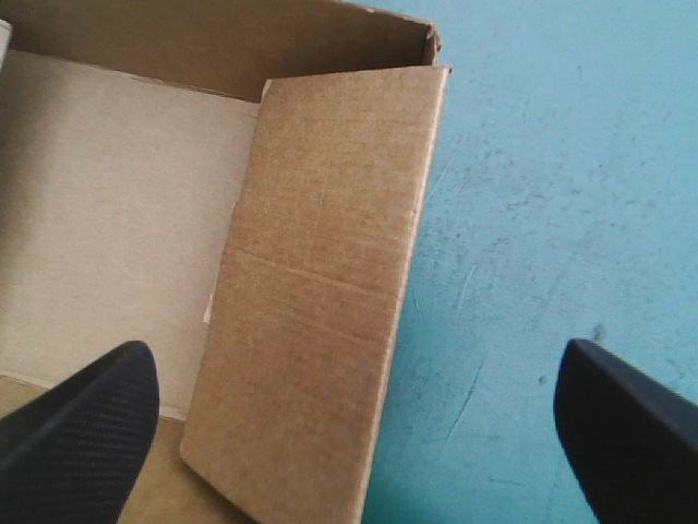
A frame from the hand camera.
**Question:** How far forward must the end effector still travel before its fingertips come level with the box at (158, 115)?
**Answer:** 8.1 inches

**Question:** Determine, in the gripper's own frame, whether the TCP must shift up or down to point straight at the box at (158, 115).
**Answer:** Up

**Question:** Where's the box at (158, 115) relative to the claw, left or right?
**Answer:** Left

